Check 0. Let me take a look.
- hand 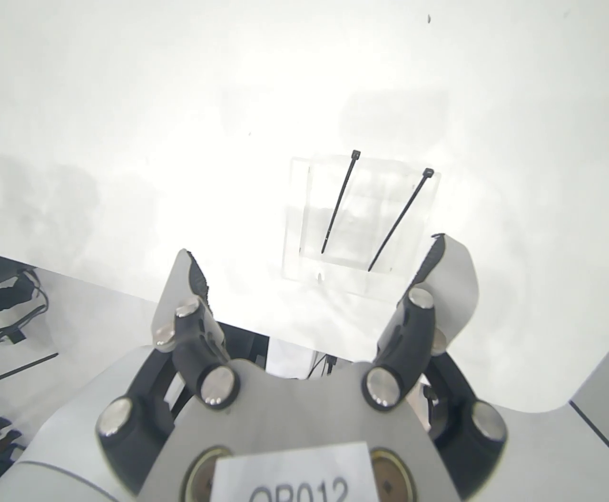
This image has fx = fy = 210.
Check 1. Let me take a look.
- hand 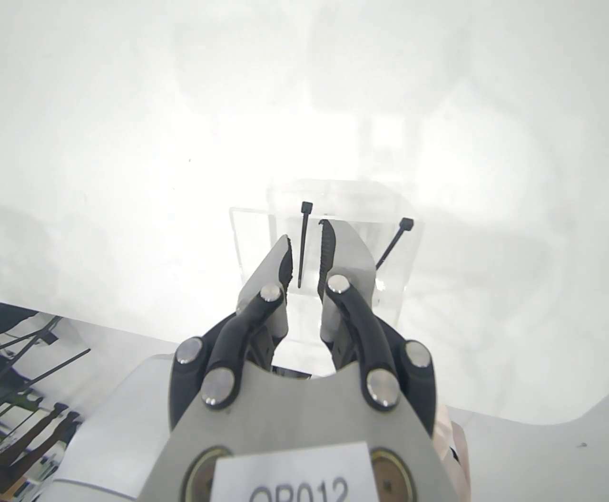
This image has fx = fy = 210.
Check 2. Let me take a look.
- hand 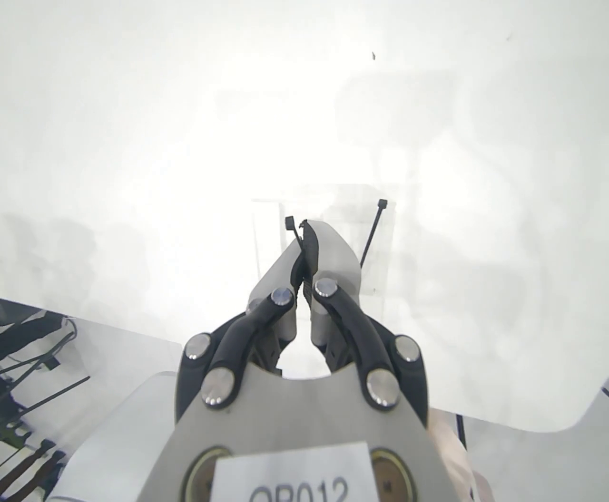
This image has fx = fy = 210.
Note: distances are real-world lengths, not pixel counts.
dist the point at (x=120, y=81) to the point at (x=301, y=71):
166 millimeters
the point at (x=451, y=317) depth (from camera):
179 millimeters
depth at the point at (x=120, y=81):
185 millimeters
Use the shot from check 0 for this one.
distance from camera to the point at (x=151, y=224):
246 millimeters
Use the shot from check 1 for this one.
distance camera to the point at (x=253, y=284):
94 millimeters
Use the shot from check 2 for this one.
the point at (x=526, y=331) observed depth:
167 millimeters
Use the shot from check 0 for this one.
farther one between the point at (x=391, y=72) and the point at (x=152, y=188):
the point at (x=152, y=188)
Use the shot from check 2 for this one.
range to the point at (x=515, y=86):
125 millimeters
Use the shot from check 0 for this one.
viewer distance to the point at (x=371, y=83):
155 millimeters
